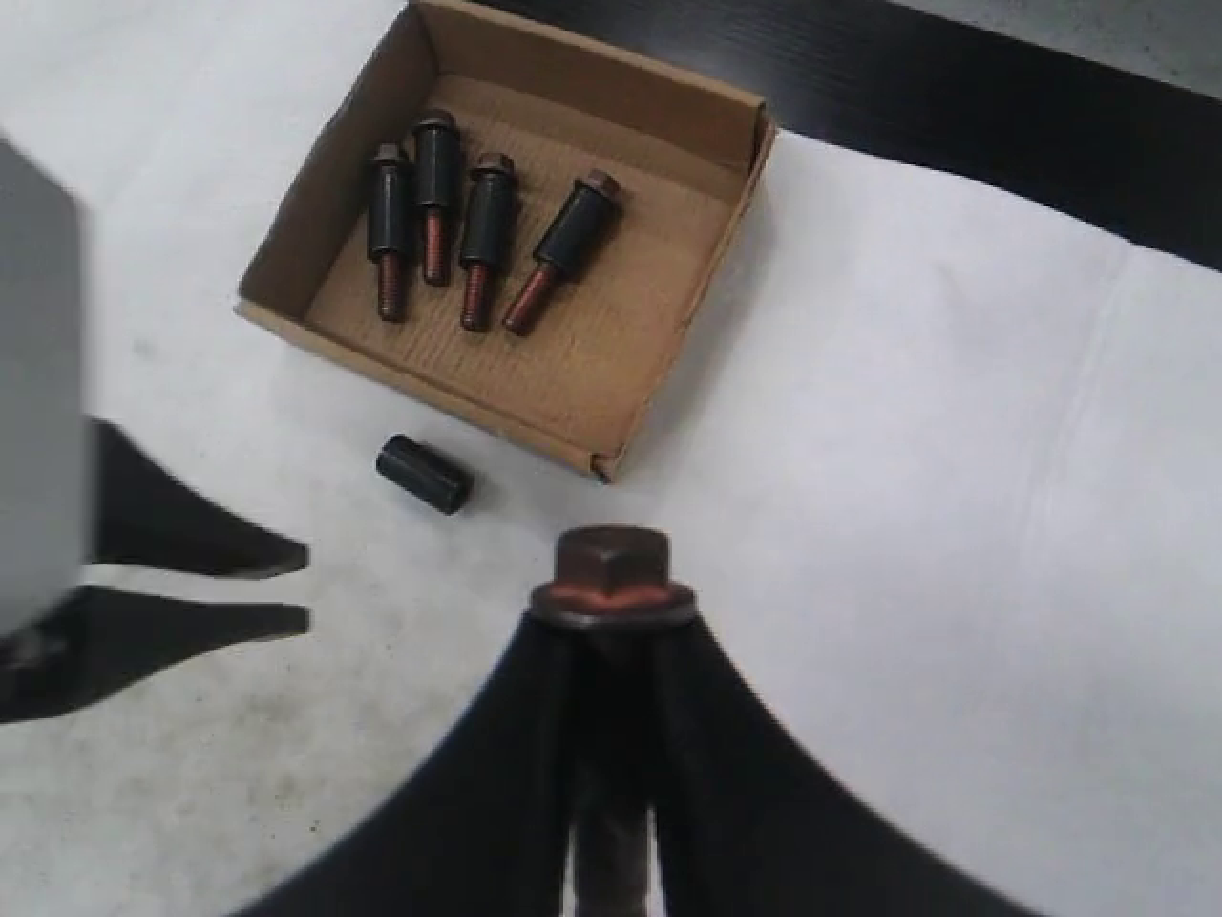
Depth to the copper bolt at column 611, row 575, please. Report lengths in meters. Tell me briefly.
Maybe 0.106 m.

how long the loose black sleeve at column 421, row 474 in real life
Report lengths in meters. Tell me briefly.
Looks like 0.038 m.

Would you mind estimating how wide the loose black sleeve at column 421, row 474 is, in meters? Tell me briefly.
It's about 0.019 m across.

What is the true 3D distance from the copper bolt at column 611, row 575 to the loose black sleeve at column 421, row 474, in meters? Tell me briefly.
It comes to 0.257 m.

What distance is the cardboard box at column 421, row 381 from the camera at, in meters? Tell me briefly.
It's roughly 0.339 m from the lens.

